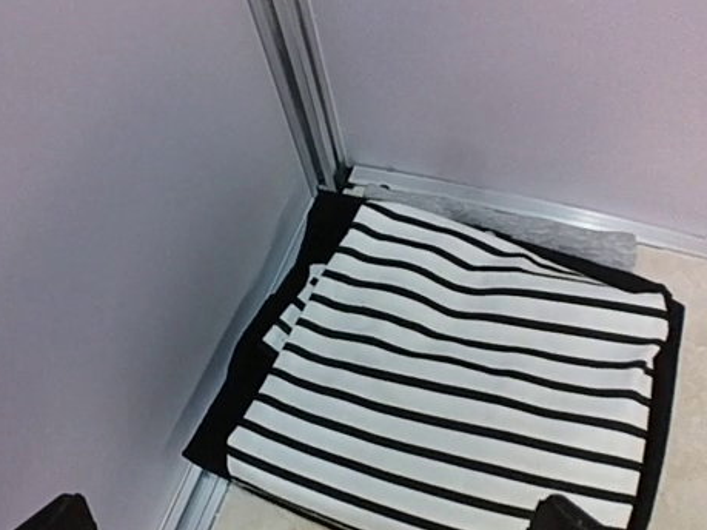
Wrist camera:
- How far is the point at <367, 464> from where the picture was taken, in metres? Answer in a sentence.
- The z-distance from the camera to the point at <367, 464> is 0.270 metres.
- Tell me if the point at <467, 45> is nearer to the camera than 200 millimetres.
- no
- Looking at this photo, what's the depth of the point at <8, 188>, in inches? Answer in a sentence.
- The depth of the point at <8, 188> is 7.4 inches.
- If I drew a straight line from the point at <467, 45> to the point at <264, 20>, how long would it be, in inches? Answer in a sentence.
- Going straight from the point at <467, 45> to the point at <264, 20> covers 5.7 inches.
